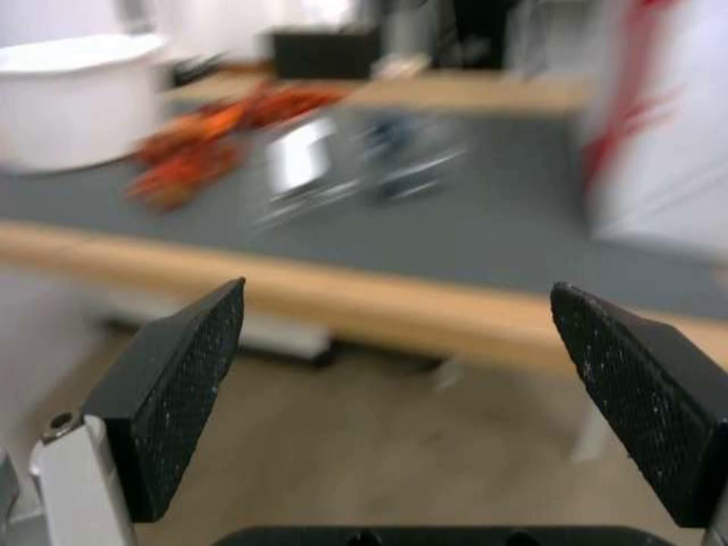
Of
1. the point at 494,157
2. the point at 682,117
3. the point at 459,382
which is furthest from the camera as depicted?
the point at 459,382

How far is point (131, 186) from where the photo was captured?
41.1 centimetres

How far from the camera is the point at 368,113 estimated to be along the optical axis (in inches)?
23.17

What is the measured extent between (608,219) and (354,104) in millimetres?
432

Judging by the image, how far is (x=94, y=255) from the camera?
31.7 centimetres

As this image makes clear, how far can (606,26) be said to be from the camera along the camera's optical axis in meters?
0.383

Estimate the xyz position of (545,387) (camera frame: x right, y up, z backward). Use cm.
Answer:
(60.1, -28.2, -122.4)

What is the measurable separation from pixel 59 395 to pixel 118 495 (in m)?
1.597

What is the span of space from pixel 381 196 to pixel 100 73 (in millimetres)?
336

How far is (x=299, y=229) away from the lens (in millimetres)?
333

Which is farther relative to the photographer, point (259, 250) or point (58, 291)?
point (58, 291)

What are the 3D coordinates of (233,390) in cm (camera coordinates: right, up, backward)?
(-45.3, -29.8, -127.0)

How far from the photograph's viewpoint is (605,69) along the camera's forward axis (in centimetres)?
37.4

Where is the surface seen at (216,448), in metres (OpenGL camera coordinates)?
(-0.448, -0.392, -1.106)

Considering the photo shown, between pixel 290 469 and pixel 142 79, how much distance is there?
0.845m

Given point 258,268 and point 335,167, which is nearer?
point 258,268

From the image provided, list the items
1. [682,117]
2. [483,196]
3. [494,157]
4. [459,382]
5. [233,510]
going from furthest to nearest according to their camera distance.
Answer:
[459,382] → [233,510] → [494,157] → [483,196] → [682,117]

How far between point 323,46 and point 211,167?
417mm

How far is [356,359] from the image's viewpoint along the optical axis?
134.9 centimetres

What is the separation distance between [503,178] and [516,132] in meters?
0.138

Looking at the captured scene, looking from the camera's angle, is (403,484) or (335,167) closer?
(335,167)

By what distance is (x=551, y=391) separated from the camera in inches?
47.88

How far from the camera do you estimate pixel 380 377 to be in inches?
50.30
